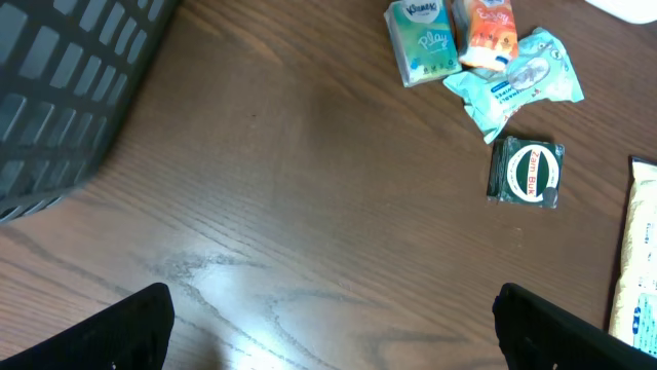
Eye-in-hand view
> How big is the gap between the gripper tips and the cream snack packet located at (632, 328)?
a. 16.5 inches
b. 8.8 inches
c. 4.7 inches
a
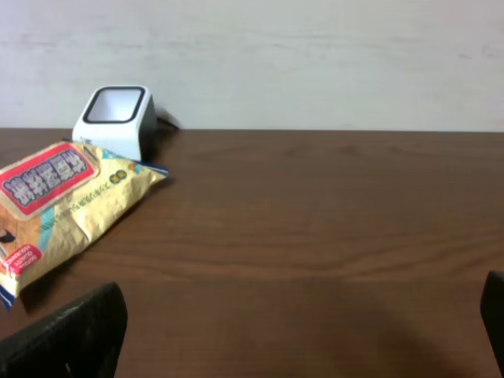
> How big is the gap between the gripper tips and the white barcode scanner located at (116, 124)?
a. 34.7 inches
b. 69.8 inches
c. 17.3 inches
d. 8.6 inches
c
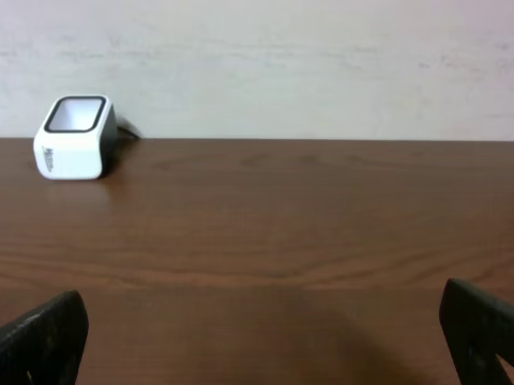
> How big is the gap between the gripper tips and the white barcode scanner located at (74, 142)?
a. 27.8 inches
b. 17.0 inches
b
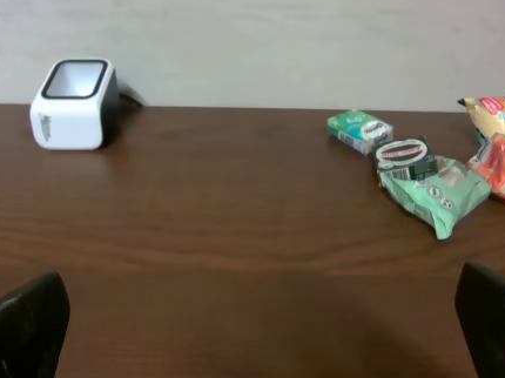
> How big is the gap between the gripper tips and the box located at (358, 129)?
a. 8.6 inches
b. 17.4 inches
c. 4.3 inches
b
